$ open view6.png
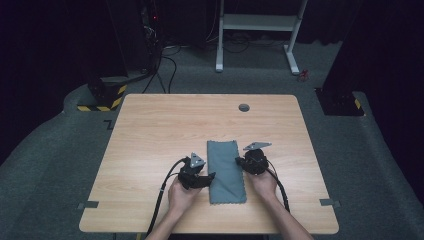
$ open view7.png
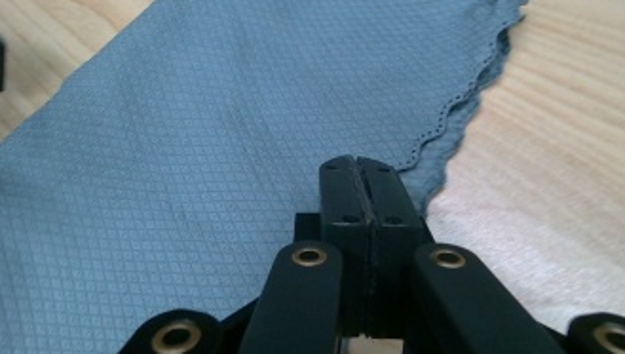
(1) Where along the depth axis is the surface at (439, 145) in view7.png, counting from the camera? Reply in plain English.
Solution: In camera coordinates, the surface at (439, 145) in view7.png has a depth of 4.8 inches.
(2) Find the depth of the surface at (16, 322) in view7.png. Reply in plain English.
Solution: The distance from the camera to the surface at (16, 322) in view7.png is 4.5 inches.
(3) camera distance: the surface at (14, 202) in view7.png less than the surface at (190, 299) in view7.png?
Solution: no
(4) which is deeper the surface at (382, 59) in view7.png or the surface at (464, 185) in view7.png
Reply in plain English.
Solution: Comparing the surface at (382, 59) in view7.png with the surface at (464, 185) in view7.png, the object at greater depth is the surface at (382, 59) in view7.png.
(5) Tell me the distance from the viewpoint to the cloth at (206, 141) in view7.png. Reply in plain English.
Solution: The scene depth at the cloth at (206, 141) in view7.png is 5.3 inches.
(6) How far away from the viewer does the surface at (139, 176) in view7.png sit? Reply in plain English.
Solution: From where the picture was taken, the surface at (139, 176) in view7.png is about 5.1 inches away.
